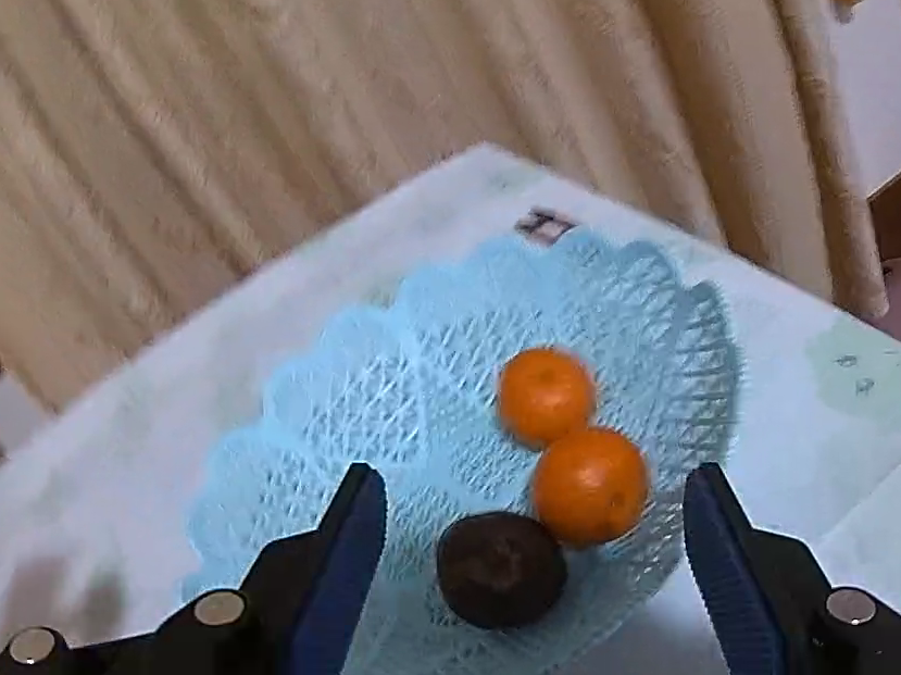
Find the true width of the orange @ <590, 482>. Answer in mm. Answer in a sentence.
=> The real width of the orange @ <590, 482> is roughly 41 millimeters.
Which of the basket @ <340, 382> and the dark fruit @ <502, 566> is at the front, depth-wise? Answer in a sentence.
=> Of the basket @ <340, 382> and the dark fruit @ <502, 566>, the camera is closer to the dark fruit.
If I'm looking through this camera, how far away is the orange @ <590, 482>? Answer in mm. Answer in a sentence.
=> Along the camera's viewing axis, the orange @ <590, 482> is 211 millimeters out.
